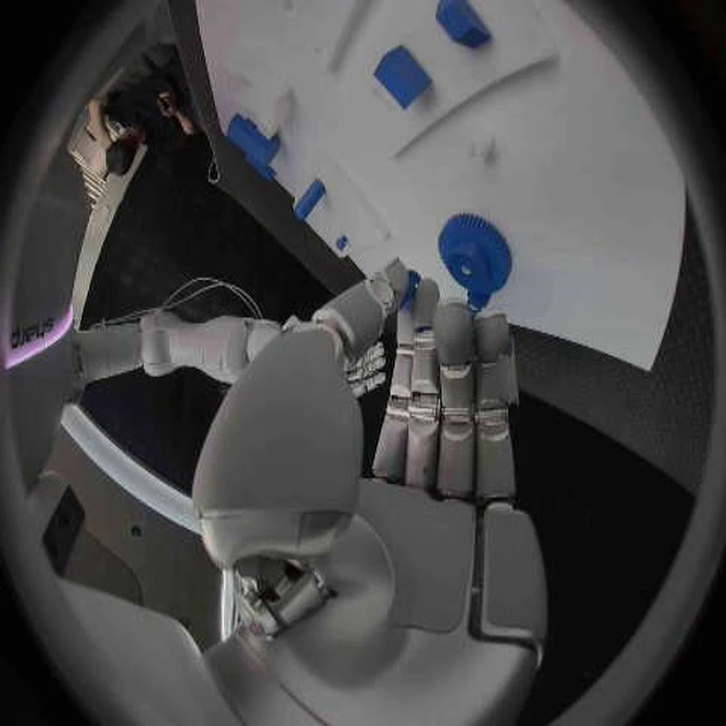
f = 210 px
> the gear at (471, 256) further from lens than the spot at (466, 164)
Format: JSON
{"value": true}
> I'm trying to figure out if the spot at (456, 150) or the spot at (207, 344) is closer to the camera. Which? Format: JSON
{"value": "spot at (456, 150)"}
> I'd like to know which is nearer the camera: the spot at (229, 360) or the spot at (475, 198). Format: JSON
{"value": "spot at (475, 198)"}
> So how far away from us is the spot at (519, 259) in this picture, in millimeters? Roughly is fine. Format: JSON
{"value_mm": 116}
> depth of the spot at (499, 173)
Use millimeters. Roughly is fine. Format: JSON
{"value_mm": 81}
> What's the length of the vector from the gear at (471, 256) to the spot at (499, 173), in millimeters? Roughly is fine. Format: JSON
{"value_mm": 52}
